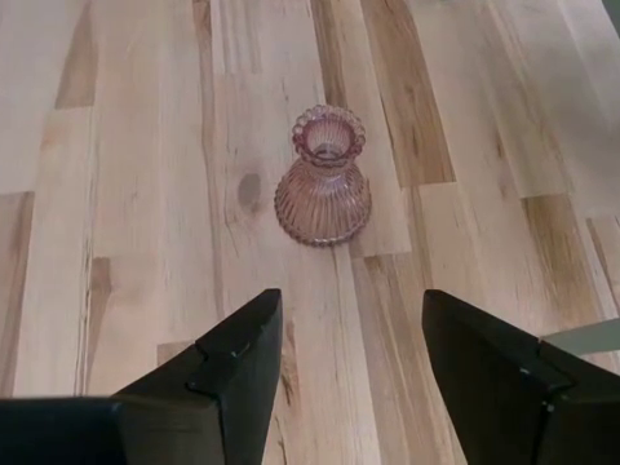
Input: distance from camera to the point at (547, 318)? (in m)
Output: 0.278
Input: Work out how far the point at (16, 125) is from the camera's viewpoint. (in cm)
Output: 33.2
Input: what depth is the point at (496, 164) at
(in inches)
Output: 12.5
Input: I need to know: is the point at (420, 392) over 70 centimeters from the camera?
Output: no
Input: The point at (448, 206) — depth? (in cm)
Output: 30.7
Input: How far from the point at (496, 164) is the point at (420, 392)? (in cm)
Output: 17.8
